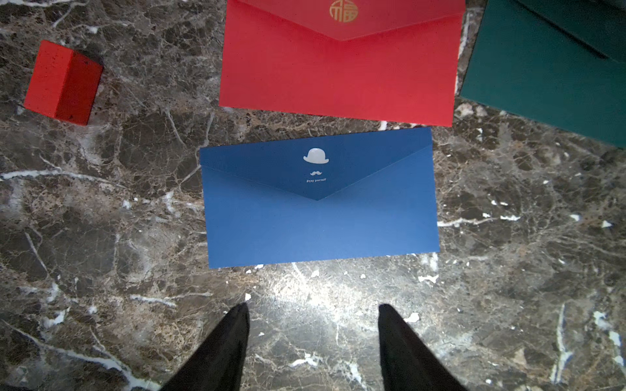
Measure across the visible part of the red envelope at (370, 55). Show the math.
True span ≈ 22.0 cm
Edges: (224, 43), (457, 63)
Apparent span = √((457 − 224)² + (63 − 43)²) = 234 px
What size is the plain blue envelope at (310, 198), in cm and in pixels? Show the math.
True span ≈ 21.9 cm
Edges: (205, 207), (434, 189)
Apparent span = √((434 − 205)² + (207 − 189)²) = 230 px
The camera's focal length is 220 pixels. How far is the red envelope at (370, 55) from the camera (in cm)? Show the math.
Depth = focal length × true span ÷ apparent span = 220 × 22.0 ÷ 234 = 20.7 cm
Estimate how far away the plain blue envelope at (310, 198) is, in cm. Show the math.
Depth = focal length × true span ÷ apparent span = 220 × 21.9 ÷ 230 = 20.9 cm
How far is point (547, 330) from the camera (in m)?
0.205
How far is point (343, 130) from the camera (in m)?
0.209
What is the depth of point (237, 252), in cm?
21.2
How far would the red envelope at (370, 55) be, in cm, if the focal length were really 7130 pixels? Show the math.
Depth = focal length × true span ÷ apparent span = 7130 × 22.0 ÷ 234 = 670.3 cm
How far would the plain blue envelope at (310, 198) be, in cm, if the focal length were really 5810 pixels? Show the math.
Depth = focal length × true span ÷ apparent span = 5810 × 21.9 ÷ 230 = 553.2 cm
